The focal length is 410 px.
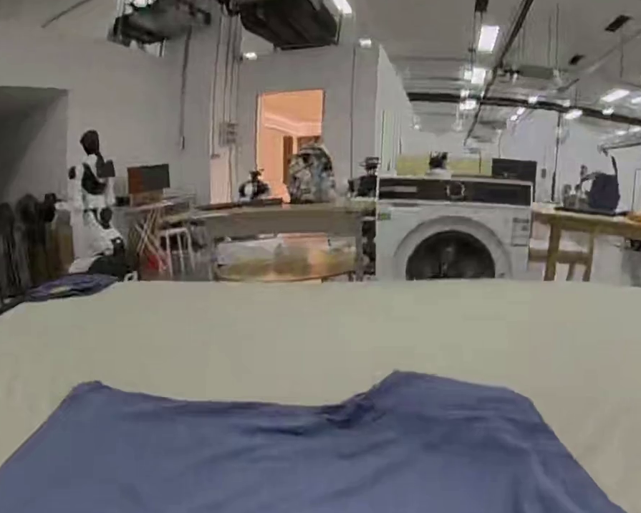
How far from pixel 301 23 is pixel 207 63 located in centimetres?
161.5

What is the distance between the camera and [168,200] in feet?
17.77

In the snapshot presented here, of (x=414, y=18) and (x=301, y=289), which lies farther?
(x=414, y=18)

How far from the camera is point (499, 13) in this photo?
7332mm

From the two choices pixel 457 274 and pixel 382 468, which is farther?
pixel 457 274

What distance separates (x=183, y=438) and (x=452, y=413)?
0.31 meters

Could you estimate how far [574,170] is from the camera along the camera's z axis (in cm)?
702.3

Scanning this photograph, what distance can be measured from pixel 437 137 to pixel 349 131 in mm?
2798

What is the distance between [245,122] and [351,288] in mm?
6432

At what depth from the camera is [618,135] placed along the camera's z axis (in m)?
6.59

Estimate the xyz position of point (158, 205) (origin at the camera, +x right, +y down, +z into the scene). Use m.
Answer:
(-2.010, -0.684, 4.925)

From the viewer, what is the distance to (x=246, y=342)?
70.9cm

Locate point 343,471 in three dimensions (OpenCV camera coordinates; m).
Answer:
(0.013, 0.201, 0.352)

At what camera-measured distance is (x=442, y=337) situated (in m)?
0.66

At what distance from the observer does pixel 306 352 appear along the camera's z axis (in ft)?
2.10

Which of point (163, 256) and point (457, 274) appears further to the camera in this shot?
point (163, 256)

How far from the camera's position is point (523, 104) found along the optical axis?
7.33 metres

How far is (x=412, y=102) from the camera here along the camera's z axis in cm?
838.1

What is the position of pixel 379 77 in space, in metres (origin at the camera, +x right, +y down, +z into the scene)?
(0.765, -2.957, 6.387)

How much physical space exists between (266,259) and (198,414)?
1792mm

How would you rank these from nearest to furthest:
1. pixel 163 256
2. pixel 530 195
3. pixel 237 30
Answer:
pixel 530 195, pixel 163 256, pixel 237 30

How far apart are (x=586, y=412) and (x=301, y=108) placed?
7.03m

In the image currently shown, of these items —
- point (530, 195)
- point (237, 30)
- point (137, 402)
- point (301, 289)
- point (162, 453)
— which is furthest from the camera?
point (237, 30)
